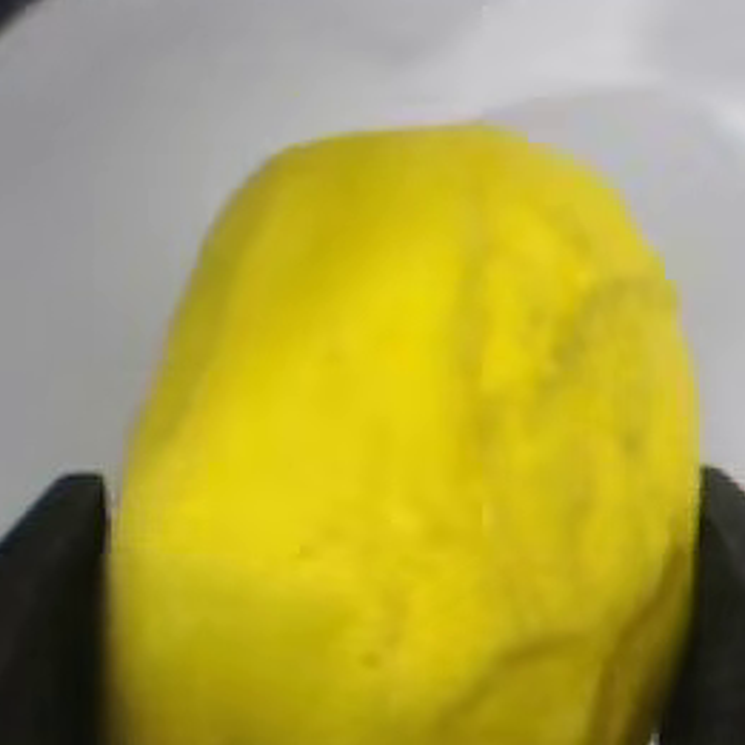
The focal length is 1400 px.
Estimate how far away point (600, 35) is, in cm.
16.2
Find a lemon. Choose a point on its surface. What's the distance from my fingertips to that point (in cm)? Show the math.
Where the fingertips would meet: pixel (383, 567), depth ≈ 12.1 cm
Lemon: pixel (401, 566), depth ≈ 9.1 cm
Ahead = object depth − fingertip depth = 9.1 − 12.1 = -3.0 cm
Right of the fingertips ≈ 0.1 cm
Down from the fingertips ≈ -0.6 cm
Distance = √(ahead² + right² + down²) = √((-3.0)² + 0.1² + (-0.6)²) = 3.1 cm
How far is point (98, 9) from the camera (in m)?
0.159
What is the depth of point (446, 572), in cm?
9.1
